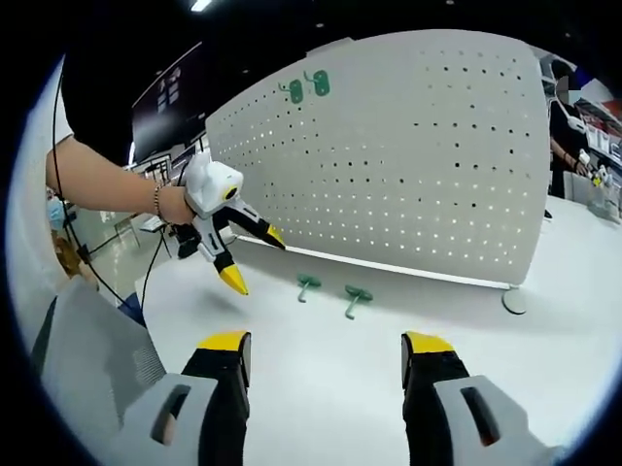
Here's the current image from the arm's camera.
- point-to-point distance pixel (364, 327)–pixel (315, 354) (meters): 0.071
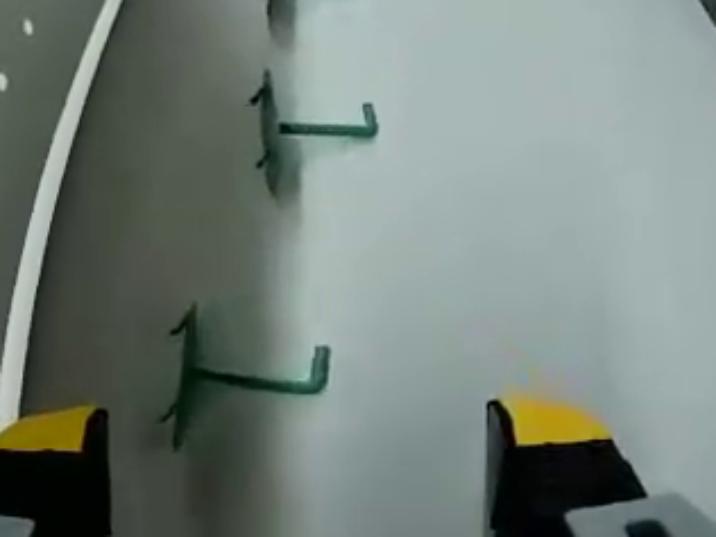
- point-to-point distance pixel (44, 252)–pixel (125, 32) (meters): 0.111
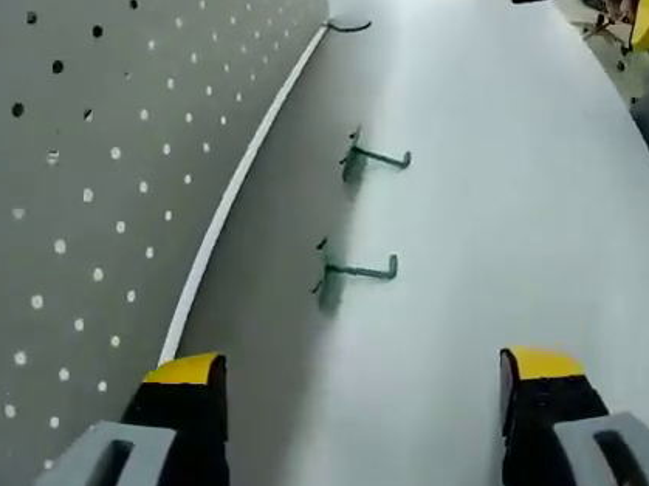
- point-to-point distance pixel (388, 324)–pixel (138, 70) (meters): 0.184
